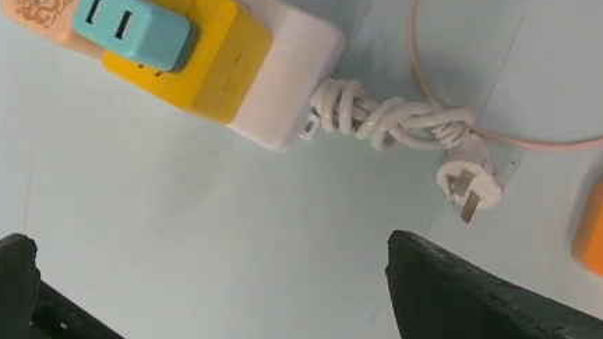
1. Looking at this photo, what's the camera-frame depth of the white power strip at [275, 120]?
about 0.341 m
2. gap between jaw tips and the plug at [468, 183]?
about 0.206 m
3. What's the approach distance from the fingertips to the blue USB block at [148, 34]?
about 0.128 m
